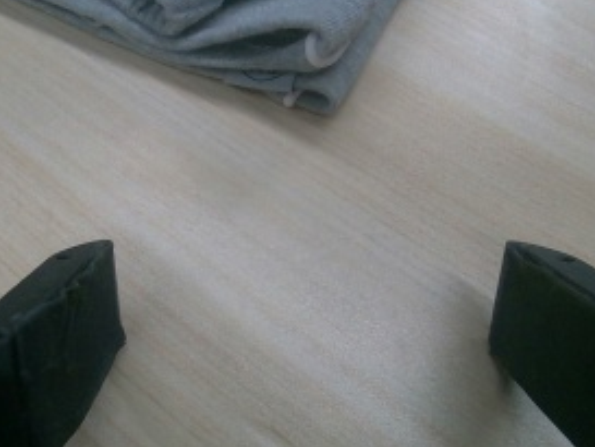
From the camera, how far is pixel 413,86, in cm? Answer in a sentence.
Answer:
The estimated depth of pixel 413,86 from the camera is 14.0 cm.
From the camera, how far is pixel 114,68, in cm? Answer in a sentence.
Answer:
The estimated depth of pixel 114,68 from the camera is 13.6 cm.
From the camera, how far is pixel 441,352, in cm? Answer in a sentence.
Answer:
The estimated depth of pixel 441,352 from the camera is 10.8 cm.
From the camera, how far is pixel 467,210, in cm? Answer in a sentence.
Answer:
The estimated depth of pixel 467,210 from the camera is 12.4 cm.
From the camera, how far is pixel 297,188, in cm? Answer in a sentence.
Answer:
The estimated depth of pixel 297,188 from the camera is 12.3 cm.
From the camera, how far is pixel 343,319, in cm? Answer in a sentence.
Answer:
The estimated depth of pixel 343,319 from the camera is 11.0 cm.
